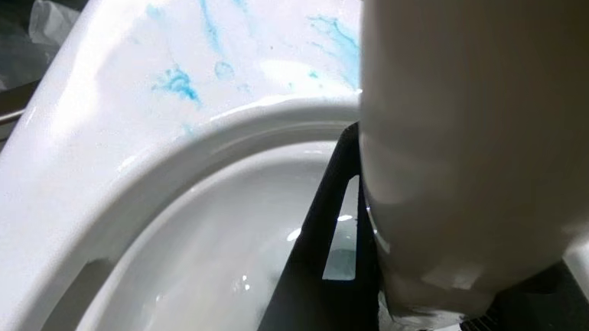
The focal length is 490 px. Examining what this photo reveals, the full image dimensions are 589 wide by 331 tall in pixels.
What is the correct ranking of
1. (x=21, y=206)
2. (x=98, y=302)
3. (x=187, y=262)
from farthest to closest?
(x=187, y=262)
(x=98, y=302)
(x=21, y=206)

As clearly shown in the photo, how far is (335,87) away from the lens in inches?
9.72

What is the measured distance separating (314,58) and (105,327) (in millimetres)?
193

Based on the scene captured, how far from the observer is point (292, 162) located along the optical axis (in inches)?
12.00

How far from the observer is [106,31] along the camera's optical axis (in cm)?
26.0

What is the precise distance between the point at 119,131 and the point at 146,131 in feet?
0.04

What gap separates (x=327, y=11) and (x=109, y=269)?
184 mm

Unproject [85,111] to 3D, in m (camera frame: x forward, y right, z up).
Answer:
(0.251, -0.099, 0.026)

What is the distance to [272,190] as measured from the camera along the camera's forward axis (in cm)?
32.3

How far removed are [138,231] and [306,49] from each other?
5.35 inches

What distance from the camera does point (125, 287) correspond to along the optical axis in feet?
0.99

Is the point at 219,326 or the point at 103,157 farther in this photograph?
the point at 219,326

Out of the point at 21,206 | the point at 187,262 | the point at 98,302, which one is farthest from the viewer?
the point at 187,262

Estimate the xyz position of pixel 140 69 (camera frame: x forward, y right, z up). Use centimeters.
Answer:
(25.4, -7.4, 4.8)

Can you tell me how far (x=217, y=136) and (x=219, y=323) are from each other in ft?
0.53

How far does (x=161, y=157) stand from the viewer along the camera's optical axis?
24.7cm

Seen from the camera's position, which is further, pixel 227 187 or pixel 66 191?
pixel 227 187

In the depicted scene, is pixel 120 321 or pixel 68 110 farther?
pixel 120 321

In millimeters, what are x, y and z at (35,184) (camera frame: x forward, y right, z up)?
(244, -117, -9)

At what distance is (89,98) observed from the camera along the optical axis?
0.25 metres

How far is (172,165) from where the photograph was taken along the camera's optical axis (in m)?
0.26

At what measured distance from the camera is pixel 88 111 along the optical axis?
0.25m

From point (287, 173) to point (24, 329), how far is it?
154 mm
